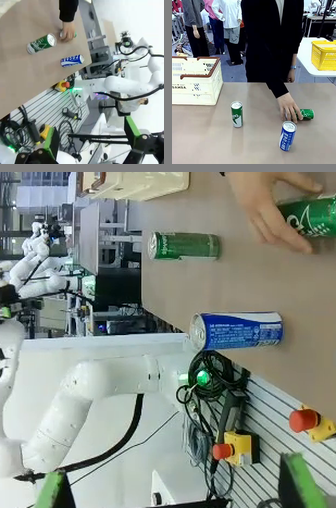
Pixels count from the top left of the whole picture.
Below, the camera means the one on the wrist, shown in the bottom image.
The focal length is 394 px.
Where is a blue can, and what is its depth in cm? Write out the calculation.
Position in the image: (236, 332)
Endpoints: (189, 332), (282, 330)
Span in the image = √((282 − 189)² + (332 − 330)²) = 93 px
Real span ≈ 13.9 cm
Depth = focal length × real span ÷ span in the image = 394 × 13.9 ÷ 93 = 58.9 cm
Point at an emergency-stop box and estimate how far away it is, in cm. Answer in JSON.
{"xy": [306, 422], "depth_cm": 60.2}
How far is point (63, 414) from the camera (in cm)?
102.7
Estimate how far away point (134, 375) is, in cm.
109.2
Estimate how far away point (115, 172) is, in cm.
79.7
